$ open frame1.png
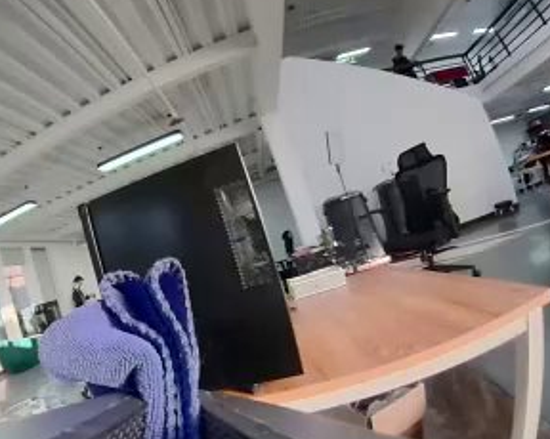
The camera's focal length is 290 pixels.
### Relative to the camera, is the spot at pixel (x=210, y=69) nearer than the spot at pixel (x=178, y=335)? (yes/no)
no

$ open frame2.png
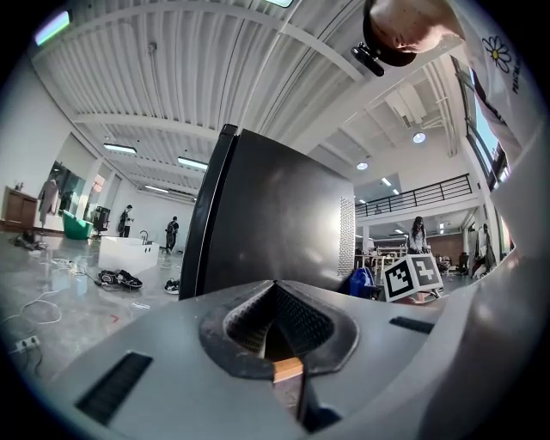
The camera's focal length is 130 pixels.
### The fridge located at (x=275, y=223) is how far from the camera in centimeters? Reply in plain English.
The depth is 23.2 centimeters.

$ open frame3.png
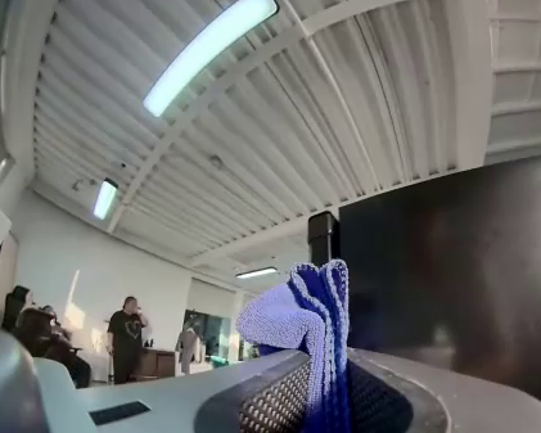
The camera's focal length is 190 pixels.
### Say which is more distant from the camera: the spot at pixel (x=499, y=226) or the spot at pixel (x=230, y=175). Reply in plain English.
The spot at pixel (x=230, y=175) is the farther one.

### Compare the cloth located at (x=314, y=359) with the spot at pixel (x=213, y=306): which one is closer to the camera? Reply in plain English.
The cloth located at (x=314, y=359), it seems.

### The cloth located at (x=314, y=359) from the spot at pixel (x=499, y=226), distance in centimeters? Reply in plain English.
Just about 13.9 centimeters.

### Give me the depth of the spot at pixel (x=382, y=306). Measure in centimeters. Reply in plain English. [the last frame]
It's 9.6 centimeters away.

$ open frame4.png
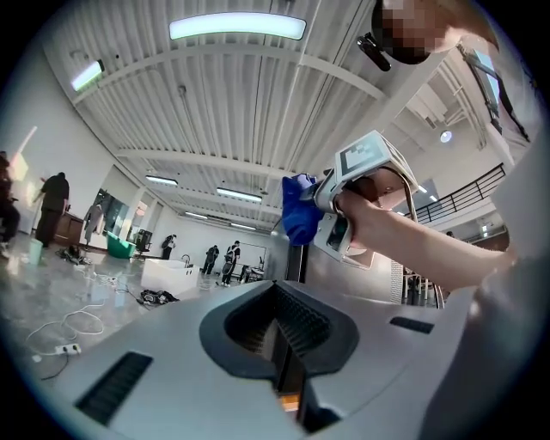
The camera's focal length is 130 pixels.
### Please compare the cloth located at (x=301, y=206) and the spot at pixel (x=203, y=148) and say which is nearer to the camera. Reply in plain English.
The cloth located at (x=301, y=206) is closer to the camera.

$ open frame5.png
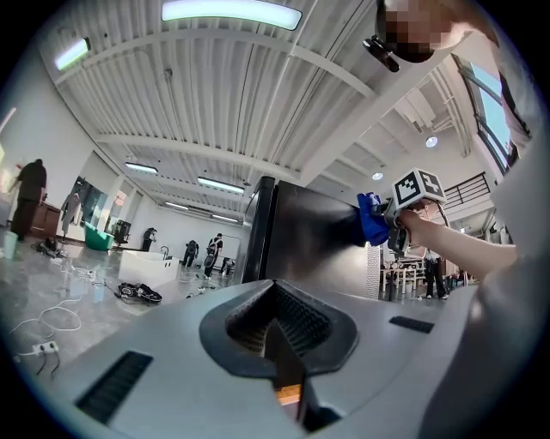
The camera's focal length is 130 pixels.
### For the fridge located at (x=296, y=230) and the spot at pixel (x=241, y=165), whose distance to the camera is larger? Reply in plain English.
The spot at pixel (x=241, y=165) is the more distant one.

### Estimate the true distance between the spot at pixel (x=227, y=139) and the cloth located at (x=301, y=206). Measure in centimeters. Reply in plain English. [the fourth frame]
Somewhere around 244.3 centimeters.

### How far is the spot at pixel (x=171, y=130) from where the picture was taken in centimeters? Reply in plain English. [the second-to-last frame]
182.7 centimeters or so.

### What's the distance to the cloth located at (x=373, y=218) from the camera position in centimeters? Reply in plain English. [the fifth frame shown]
Estimated at 29.9 centimeters.

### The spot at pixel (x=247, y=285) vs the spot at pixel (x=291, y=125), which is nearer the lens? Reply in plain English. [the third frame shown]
Looks like the spot at pixel (x=291, y=125).

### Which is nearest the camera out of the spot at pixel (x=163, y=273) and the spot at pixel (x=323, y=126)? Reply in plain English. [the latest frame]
The spot at pixel (x=323, y=126) is closer to the camera.

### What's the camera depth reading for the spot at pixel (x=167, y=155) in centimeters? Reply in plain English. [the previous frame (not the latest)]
Its depth is about 233.3 centimeters.

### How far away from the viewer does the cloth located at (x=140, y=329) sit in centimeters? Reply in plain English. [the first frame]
I'd say 8.5 centimeters.

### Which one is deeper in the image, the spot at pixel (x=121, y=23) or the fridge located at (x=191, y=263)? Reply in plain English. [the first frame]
It would be the spot at pixel (x=121, y=23).

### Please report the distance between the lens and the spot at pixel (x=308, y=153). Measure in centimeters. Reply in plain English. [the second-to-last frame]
Looks like 213.1 centimeters.

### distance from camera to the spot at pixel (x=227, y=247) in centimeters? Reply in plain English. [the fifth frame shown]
Maybe 457.1 centimeters.

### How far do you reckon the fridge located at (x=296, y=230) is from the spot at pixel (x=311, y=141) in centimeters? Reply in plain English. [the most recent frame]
I'd say 222.0 centimeters.

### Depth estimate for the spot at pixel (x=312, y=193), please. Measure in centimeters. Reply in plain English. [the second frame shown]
Estimated at 28.4 centimeters.

